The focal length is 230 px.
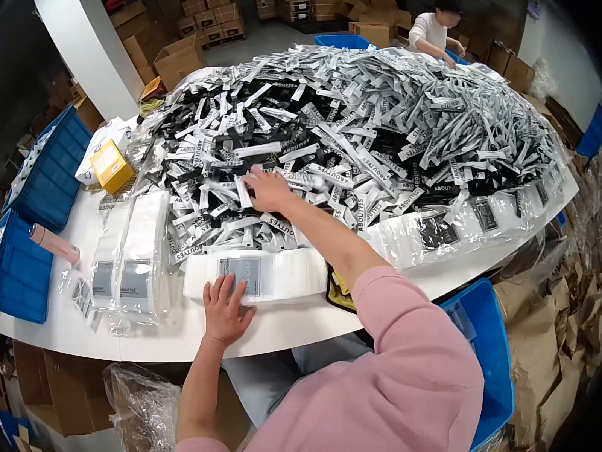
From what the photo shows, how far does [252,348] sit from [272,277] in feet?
0.53

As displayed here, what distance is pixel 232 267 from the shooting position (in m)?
0.49

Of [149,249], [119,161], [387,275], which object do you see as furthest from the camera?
[119,161]

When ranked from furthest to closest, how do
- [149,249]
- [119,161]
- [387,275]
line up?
[119,161] → [149,249] → [387,275]

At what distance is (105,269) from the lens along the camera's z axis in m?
0.44

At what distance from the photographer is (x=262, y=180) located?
53.1 cm

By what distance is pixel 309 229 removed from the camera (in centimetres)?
40.9

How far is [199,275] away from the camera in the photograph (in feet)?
1.59

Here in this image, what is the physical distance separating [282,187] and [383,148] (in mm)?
347

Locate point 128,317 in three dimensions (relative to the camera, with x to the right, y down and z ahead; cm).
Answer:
(-40.5, 22.3, 40.4)

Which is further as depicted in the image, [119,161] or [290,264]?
[119,161]

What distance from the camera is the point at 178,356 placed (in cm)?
44.8

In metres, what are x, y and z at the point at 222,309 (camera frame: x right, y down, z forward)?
(-0.156, 0.169, 0.424)

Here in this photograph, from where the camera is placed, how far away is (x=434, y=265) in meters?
0.45

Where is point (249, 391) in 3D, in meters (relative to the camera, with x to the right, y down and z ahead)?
(-0.128, 0.450, 0.497)

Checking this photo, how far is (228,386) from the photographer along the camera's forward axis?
0.66 meters

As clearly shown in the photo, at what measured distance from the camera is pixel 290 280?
46.9 centimetres

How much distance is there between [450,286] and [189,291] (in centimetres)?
62.2

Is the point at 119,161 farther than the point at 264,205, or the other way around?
the point at 119,161

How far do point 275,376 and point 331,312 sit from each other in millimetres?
267

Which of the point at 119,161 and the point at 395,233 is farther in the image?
the point at 119,161

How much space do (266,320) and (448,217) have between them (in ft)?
1.55

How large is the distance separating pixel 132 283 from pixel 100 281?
5.26 inches
